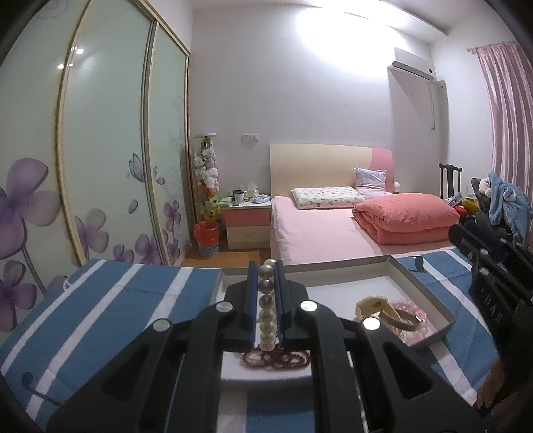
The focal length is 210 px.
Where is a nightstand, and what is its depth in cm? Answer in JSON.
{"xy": [249, 220], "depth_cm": 190.7}
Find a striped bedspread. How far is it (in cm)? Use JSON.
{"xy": [102, 284], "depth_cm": 30.5}
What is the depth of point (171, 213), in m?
1.630
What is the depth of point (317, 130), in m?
2.000
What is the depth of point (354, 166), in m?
2.029
